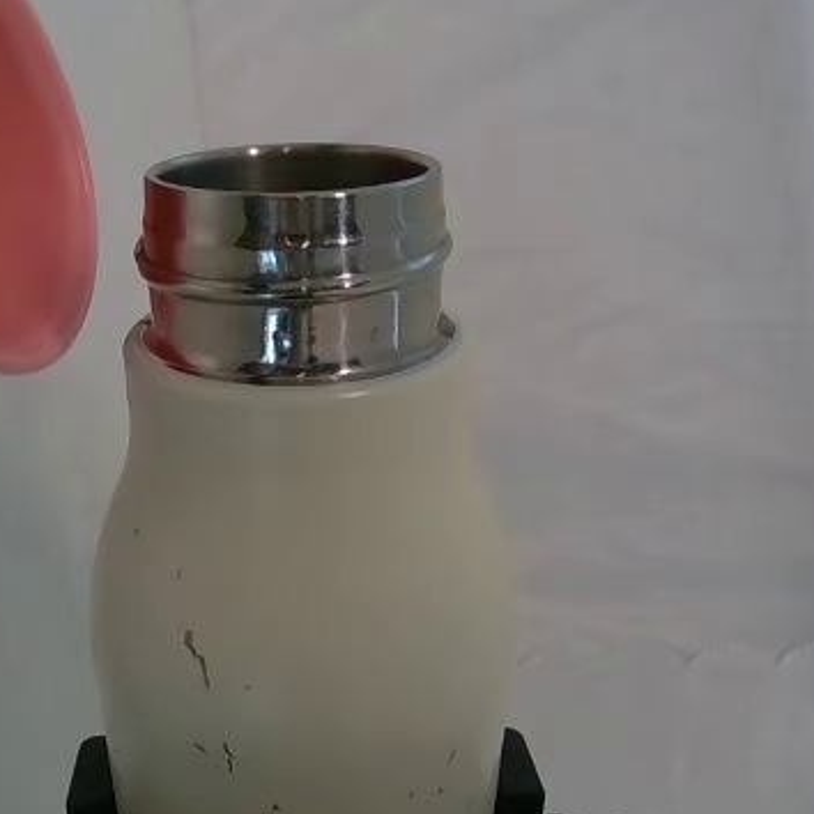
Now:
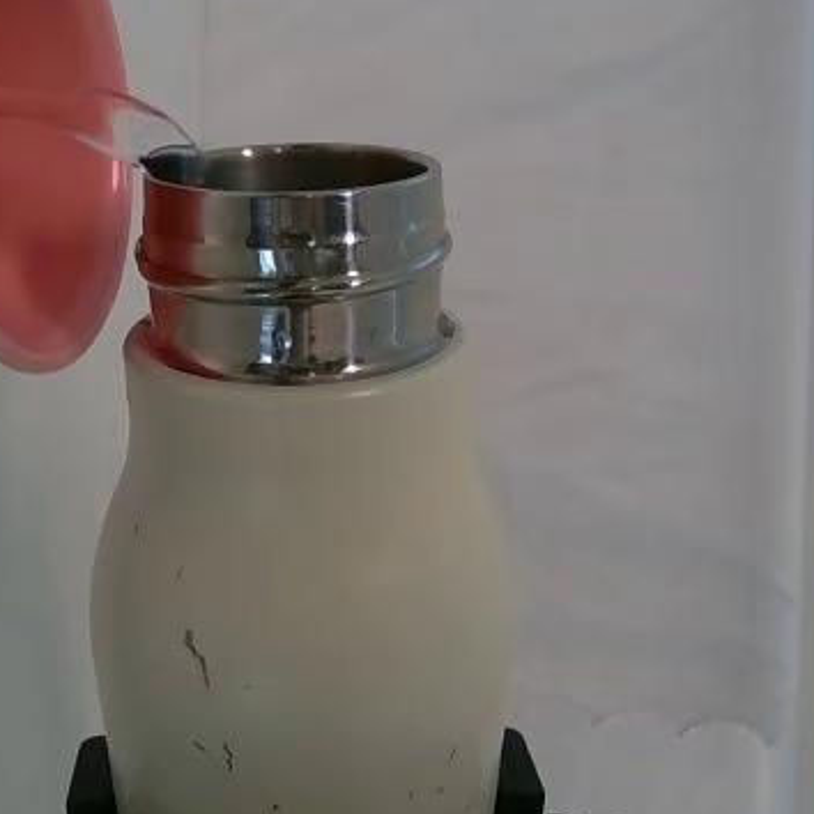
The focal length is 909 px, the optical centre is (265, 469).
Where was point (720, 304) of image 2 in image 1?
[751, 216]
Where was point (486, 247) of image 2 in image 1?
[501, 199]
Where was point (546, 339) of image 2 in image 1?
[576, 281]
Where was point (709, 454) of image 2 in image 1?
[762, 370]
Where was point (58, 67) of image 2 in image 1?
[11, 90]
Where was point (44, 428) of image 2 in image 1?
[85, 443]
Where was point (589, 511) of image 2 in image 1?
[647, 447]
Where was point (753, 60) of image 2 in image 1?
out of view
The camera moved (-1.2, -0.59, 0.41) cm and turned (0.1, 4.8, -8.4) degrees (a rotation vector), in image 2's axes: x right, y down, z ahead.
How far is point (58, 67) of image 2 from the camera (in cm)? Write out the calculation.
In image 1: (11, 90)
Lens distortion: small
With the camera's turn undone = (11, 90) rotated by (-0.1, -4.8, 8.4) degrees = (-13, 43)
Disparity in x = -13 - 58 = -71 px
Pixels from centre = -13 - 265 = -278 px
Depth = (focal length · move right - pixels from centre · move ahead) / disparity = (909 · (-1.2) - (-278) · 0.41) / (-71) = (-1090.8 - (-113.98)) / (-71) = -976.82 / (-71) = 13.8 cm
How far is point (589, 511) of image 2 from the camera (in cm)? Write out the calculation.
In image 1: (647, 447)
Lens distortion: small
With the camera's turn undone = (647, 447) rotated by (-0.1, -4.8, 8.4) degrees = (560, 498)
Disparity in x = 560 - 589 = -29 px
Pixels from centre = 560 - 265 = 295 px
Depth = (focal length · move right - pixels from centre · move ahead) / disparity = (909 · (-1.2) - 295 · 0.41) / (-29) = (-1090.8 - 120.95) / (-29) = -1211.75 / (-29) = 41.8 cm
